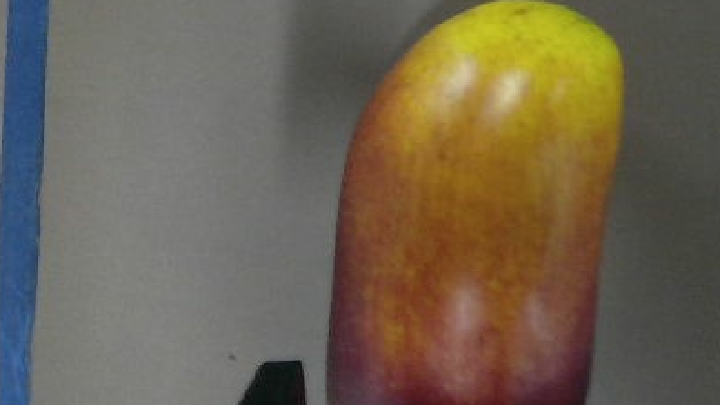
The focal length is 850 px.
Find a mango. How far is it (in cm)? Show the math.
Pixel: (480, 160)
Edge pixels: (337, 237), (596, 270)
Apparent span = √((596 - 337)² + (270 - 237)²) = 261 px
True span ≈ 5.6 cm
Distance = focal length · true span / apparent span = 850 · 5.6 / 261 = 18.2 cm
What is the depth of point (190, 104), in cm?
21.8
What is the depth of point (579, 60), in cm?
17.4
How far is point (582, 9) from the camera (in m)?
0.207
